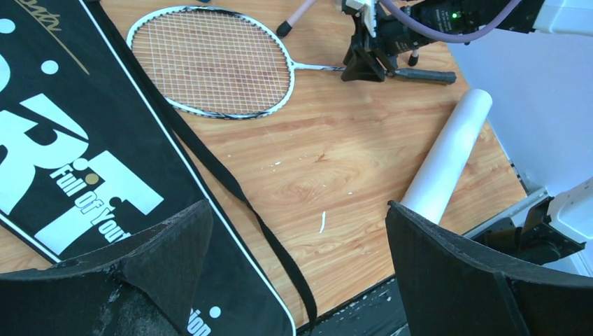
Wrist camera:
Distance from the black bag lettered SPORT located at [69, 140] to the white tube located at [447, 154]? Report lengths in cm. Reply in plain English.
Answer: Straight line: 55.2 centimeters.
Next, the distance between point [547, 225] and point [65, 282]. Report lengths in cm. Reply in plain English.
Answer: Just about 57.1 centimeters.
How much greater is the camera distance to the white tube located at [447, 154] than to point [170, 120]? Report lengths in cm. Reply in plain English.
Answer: 14.8 centimeters, approximately.
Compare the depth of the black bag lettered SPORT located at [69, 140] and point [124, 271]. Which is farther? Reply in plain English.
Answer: Farther: the black bag lettered SPORT located at [69, 140]
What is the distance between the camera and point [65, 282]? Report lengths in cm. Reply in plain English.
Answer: That's 5.6 centimeters.
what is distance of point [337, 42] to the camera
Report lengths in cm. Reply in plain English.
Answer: It's roughly 59.0 centimeters from the lens.
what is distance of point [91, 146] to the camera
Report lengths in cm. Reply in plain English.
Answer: Roughly 32.2 centimeters.
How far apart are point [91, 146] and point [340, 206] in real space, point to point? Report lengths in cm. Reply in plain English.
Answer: Best guess: 32.6 centimeters.
